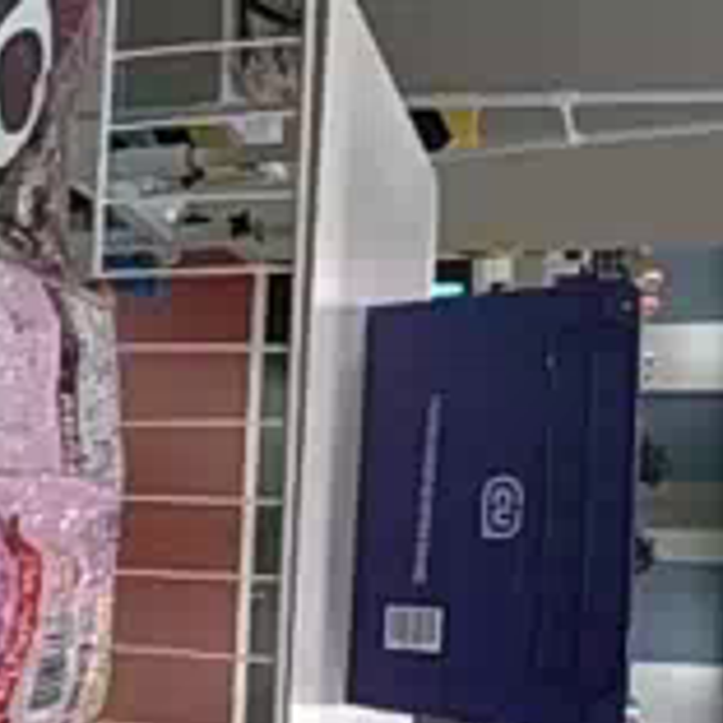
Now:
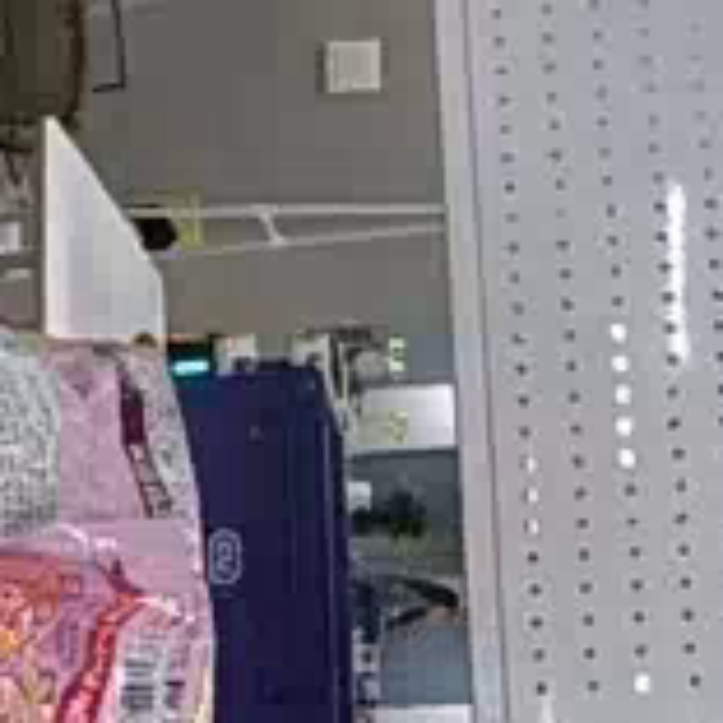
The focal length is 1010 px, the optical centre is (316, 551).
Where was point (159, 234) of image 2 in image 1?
[433, 129]
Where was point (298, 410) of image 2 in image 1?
[605, 335]
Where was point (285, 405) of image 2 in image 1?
[588, 328]
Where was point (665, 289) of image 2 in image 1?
out of view
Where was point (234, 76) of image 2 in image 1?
out of view
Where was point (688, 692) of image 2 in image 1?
out of view
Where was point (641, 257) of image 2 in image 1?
out of view
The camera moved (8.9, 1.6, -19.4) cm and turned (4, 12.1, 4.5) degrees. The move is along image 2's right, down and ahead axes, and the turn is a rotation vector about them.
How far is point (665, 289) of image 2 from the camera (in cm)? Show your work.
In image 1: out of view, so can't triangulate
Depth ≈ 50.1 cm
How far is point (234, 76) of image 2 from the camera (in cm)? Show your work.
In image 1: out of view, so can't triangulate
Depth ≈ 237.2 cm
